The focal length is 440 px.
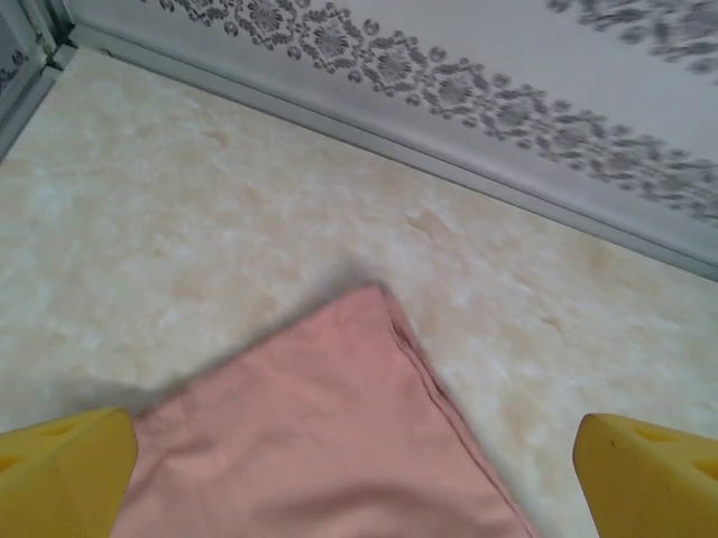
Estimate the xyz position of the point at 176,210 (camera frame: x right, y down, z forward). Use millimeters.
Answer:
(-150, -54, 378)

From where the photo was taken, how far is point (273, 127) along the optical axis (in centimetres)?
42.4

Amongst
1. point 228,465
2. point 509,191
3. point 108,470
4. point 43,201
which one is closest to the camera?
point 108,470

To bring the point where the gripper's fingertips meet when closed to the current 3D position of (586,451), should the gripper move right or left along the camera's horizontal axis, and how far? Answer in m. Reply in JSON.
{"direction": "right", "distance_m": 0.048}

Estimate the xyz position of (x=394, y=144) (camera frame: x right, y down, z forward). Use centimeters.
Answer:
(4.4, -13.2, 45.4)

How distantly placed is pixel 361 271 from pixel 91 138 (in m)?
0.264

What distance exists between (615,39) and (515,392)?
29.2cm

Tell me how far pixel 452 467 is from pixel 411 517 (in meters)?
0.051

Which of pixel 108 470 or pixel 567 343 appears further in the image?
pixel 567 343

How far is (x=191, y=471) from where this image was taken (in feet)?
1.046

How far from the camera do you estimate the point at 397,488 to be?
0.347 metres

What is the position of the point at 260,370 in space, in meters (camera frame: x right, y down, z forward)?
(-0.072, 0.078, 0.352)

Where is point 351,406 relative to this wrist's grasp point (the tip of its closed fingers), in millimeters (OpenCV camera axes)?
(-1, 74, 265)

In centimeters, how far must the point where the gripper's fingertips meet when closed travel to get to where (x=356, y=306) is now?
27.2

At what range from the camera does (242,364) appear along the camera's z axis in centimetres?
34.9

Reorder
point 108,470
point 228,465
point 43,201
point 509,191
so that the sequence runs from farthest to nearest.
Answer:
point 509,191, point 43,201, point 228,465, point 108,470

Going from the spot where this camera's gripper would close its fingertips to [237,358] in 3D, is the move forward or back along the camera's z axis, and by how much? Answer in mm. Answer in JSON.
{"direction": "forward", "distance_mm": 257}

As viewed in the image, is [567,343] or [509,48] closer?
[509,48]

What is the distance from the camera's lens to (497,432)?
38.0 centimetres

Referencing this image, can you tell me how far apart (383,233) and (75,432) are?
1.155ft

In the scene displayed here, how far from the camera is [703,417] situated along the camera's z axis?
432 millimetres

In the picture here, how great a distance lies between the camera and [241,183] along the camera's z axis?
15.72 inches

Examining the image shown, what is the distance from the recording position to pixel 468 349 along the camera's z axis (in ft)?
1.307

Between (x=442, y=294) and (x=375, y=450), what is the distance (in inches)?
5.90

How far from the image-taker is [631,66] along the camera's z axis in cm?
33.5

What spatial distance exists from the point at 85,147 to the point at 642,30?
445 millimetres

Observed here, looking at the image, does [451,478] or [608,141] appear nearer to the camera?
[451,478]
